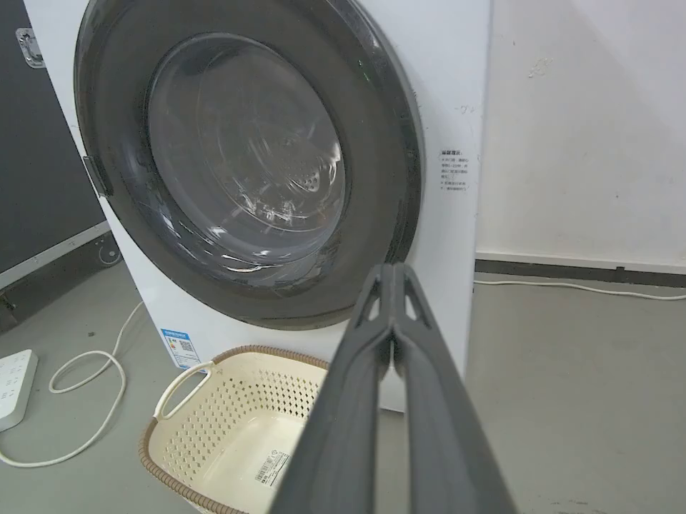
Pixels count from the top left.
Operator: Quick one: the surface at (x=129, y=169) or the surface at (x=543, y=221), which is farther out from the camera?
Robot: the surface at (x=543, y=221)
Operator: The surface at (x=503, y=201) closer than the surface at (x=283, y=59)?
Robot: no
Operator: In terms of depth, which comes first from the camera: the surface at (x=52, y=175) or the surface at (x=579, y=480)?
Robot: the surface at (x=579, y=480)
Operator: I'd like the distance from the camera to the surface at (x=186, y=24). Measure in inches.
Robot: 16.1 inches
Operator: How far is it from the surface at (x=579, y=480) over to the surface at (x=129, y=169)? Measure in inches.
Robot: 32.6 inches
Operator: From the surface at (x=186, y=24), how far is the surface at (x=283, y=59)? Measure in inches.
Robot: 5.0 inches
